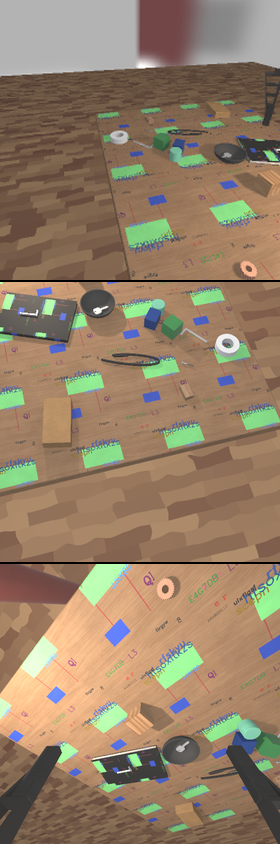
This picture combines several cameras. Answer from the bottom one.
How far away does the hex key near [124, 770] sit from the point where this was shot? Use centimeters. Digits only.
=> 46.9
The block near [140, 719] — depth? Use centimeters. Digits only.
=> 32.9
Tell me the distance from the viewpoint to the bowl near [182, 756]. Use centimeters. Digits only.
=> 42.5
